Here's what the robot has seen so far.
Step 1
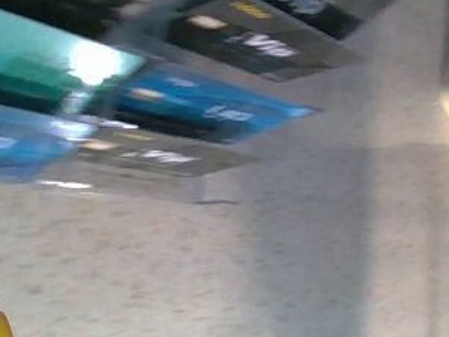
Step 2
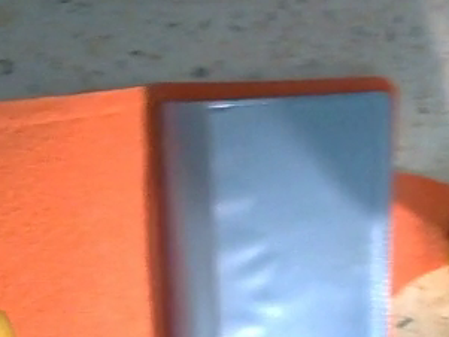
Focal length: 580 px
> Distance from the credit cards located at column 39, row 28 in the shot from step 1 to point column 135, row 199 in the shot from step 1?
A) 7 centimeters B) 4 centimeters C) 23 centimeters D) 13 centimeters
D)
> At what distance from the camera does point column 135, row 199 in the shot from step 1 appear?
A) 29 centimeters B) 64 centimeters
A)
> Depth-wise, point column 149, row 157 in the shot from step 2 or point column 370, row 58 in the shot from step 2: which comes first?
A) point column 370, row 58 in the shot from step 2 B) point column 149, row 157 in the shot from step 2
B)
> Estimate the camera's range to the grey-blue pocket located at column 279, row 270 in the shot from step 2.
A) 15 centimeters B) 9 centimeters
A)
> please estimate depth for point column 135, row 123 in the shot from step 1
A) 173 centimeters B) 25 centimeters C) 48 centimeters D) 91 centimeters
B)
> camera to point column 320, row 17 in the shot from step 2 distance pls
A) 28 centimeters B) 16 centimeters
B)
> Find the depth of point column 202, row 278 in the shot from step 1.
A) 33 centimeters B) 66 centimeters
A)
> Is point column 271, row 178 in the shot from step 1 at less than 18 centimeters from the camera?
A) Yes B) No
B)
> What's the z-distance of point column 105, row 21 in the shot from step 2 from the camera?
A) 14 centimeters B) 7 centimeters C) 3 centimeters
A)
